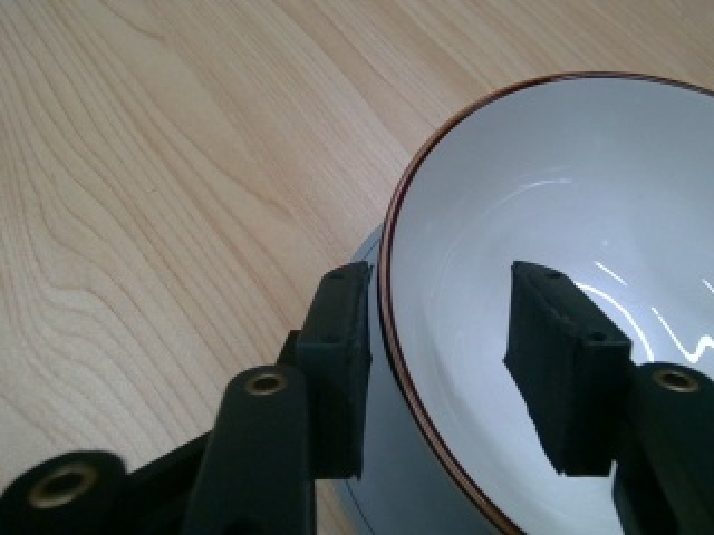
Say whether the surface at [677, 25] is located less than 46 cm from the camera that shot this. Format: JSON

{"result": true}

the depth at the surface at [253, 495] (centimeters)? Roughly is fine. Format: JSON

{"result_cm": 5}

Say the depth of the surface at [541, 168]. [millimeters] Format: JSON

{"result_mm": 134}

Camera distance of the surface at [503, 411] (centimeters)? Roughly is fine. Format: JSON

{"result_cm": 14}

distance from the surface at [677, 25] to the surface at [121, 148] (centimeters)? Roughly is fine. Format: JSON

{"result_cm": 27}

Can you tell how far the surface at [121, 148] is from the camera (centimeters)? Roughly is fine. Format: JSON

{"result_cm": 20}

